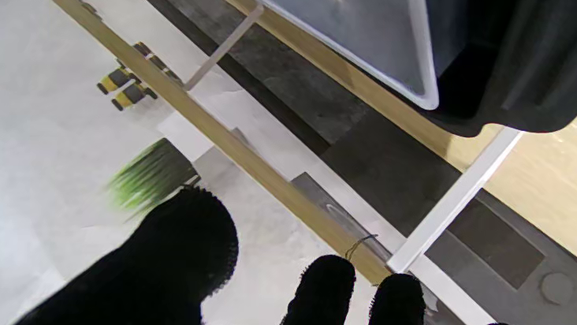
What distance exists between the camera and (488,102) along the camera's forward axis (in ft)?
0.633

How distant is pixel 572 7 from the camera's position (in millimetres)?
115

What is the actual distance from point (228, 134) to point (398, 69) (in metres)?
0.148

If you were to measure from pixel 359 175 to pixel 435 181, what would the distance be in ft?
0.321

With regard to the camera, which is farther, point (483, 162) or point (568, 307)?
point (568, 307)

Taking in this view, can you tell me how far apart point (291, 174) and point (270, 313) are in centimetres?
18.2

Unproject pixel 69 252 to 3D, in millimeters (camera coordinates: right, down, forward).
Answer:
(-315, 132, 638)

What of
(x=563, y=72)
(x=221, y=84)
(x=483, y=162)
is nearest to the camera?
(x=563, y=72)

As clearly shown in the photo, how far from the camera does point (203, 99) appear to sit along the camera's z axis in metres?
0.647

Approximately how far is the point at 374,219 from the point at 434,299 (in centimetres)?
12.0

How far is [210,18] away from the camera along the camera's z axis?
70.8cm

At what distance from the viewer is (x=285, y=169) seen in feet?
1.912

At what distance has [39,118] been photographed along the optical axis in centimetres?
75.2

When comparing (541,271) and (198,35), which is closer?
(541,271)

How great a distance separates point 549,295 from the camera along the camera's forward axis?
46.9 centimetres

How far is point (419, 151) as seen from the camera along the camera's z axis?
555 millimetres

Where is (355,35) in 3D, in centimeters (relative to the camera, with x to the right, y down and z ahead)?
(4.0, -7.4, 25.7)

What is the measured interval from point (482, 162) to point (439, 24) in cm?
17.4

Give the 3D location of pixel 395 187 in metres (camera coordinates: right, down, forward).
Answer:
(0.138, 0.032, 0.545)

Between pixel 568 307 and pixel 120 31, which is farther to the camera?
pixel 120 31

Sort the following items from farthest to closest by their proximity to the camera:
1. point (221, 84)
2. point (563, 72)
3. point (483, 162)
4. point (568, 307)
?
point (221, 84) → point (568, 307) → point (483, 162) → point (563, 72)

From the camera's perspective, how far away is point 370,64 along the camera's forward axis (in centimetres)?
24.1

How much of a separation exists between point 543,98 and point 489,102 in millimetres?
32
